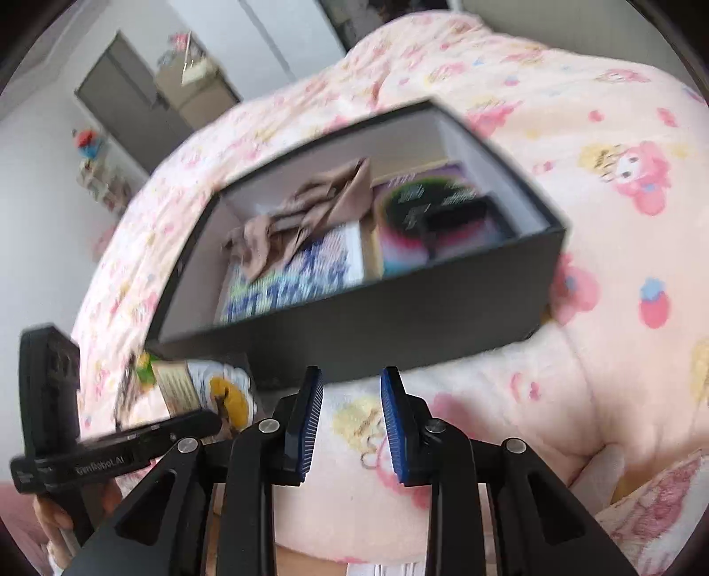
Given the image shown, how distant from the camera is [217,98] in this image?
136.8 centimetres

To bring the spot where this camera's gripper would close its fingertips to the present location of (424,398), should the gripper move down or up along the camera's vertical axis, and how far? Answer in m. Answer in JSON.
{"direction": "down", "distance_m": 0.031}

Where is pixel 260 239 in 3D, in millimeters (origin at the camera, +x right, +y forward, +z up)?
(-91, 257, 63)

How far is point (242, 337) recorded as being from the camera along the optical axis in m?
0.157

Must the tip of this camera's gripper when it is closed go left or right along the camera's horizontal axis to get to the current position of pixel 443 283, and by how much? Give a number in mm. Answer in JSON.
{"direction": "right", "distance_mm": 42}

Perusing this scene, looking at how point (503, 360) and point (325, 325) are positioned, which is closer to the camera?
point (325, 325)

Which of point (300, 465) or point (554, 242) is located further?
point (554, 242)

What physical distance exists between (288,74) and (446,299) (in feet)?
6.376

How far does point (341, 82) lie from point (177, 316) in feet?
2.645

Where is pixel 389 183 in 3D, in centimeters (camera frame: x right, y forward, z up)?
(4.0, 26.8, 12.6)

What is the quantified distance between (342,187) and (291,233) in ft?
0.230

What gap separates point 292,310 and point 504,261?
0.106 meters

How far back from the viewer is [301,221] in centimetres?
26.6

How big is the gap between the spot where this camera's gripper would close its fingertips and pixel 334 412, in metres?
0.086

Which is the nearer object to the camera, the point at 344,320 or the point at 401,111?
the point at 344,320

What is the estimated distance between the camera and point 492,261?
11.1 cm

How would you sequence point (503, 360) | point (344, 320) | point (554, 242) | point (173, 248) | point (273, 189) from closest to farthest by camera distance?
point (554, 242)
point (344, 320)
point (503, 360)
point (273, 189)
point (173, 248)

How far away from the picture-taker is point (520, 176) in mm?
122

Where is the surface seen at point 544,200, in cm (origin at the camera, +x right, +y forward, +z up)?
(9.8, 10.6, 5.2)

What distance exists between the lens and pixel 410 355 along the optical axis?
0.581 feet

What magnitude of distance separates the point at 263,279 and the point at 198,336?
116mm

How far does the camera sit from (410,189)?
251 mm

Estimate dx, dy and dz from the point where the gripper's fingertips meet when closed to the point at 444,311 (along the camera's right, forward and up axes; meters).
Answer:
(0.048, 0.011, 0.032)

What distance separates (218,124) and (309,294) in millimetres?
1069

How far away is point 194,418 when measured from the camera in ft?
0.498

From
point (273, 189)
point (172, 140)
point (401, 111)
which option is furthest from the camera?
point (172, 140)

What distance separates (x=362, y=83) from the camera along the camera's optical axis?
1.776 feet
